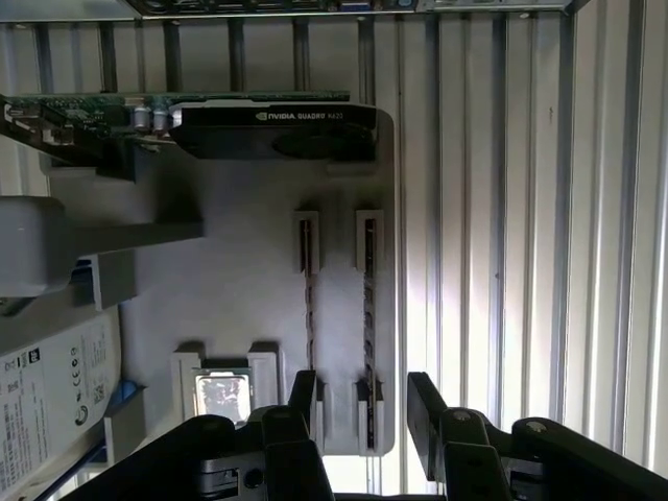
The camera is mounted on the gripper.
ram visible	yes
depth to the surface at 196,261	25.2 cm
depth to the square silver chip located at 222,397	25.1 cm
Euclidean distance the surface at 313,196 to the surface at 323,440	15.3 cm
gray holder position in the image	240,292
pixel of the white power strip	white power strip not found
